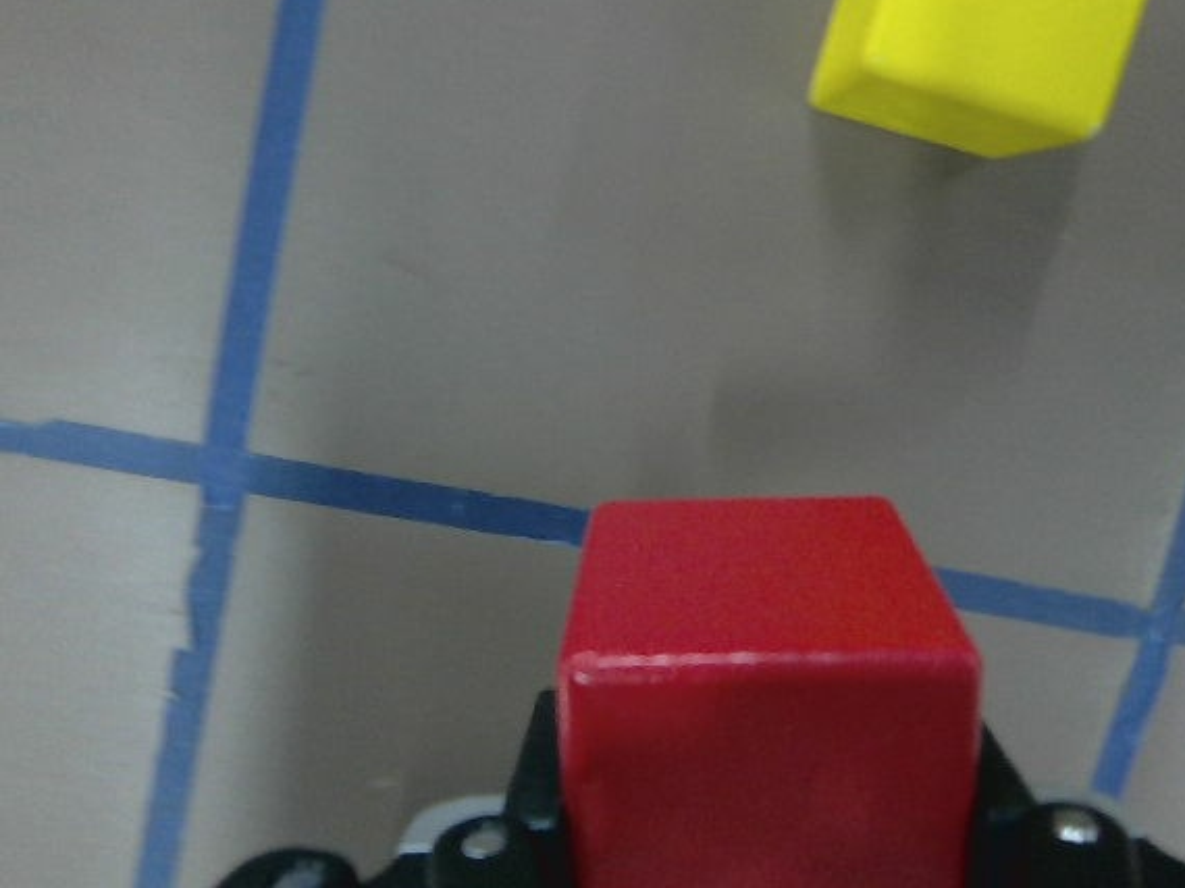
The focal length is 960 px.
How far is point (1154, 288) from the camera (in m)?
0.241
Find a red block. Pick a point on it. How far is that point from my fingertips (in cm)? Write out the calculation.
Where the fingertips would meet: at (745, 738), depth ~ 16.0 cm
Red block: at (770, 664), depth ~ 11.1 cm
Forward = object depth - fingertip depth = 11.1 - 16.0 = -4.9 cm
Right of the fingertips ~ -0.1 cm
Down from the fingertips ~ -2.6 cm
Straight-line distance = sqrt(forward**2 + right**2 + down**2) = sqrt((-4.9)**2 + (-0.1)**2 + (-2.6)**2) = 5.5 cm
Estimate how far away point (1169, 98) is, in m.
0.234
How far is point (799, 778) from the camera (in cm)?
12.0
